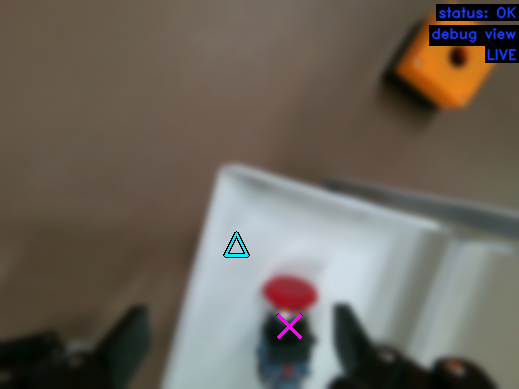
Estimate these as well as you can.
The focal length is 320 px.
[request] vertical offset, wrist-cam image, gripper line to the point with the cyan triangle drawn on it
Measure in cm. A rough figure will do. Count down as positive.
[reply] -2
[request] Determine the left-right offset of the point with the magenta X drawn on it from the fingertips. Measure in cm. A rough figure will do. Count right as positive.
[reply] +3
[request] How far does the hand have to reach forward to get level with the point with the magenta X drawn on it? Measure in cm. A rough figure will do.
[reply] 5
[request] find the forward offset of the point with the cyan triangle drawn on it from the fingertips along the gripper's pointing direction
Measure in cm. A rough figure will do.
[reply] 6
